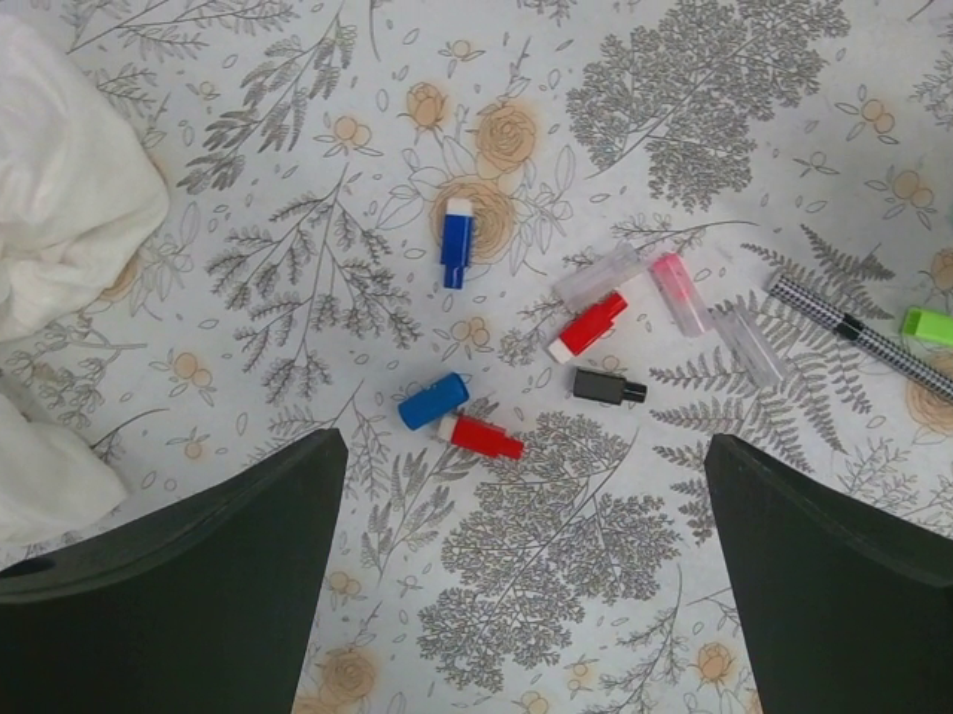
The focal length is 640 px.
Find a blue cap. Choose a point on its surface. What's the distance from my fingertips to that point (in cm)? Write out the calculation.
Where the fingertips would meet: pixel (528, 444), depth ≈ 14.9 cm
Blue cap: pixel (444, 394), depth ≈ 29.6 cm
Forward = object depth − fingertip depth = 29.6 − 14.9 = 14.7 cm
Right of the fingertips ≈ -4.1 cm
Down from the fingertips ≈ -0.4 cm
Total distance = √(forward² + right² + down²) = √(14.7² + (-4.1)² + (-0.4)²) = 15.3 cm
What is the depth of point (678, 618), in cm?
31.8
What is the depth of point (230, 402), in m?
0.313
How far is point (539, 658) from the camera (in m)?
0.324
